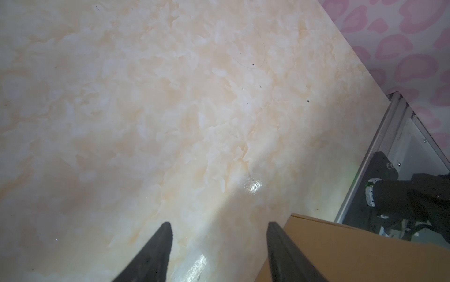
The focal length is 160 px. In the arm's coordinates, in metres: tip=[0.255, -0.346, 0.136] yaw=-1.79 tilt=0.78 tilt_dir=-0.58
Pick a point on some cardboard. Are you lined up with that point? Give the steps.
Cardboard: at (350, 254)
Where the gripper would land if lowered straight down: (188, 204)
Error right in the picture ≈ 0.144 m
Error up in the picture ≈ -0.038 m
Picture right, in the arm's axes = (cos(yaw), sin(yaw)) = (cos(-1.79), sin(-1.79)) = (-0.217, -0.976)
Picture up, in the arm's axes = (-sin(yaw), cos(yaw)) = (0.976, -0.217)
Move = error right * picture right + error up * picture up = 0.144 * (-0.217, -0.976) + (-0.038) * (0.976, -0.217) = (-0.068, -0.132) m
Goal = tip + move = (0.255, -0.346) + (-0.068, -0.132) = (0.187, -0.478) m
Length of the move = sqrt((-0.068)^2 + (-0.132)^2) = 0.148 m
Lined up (within 0.02 m)? 0.148 >= 0.02, so no
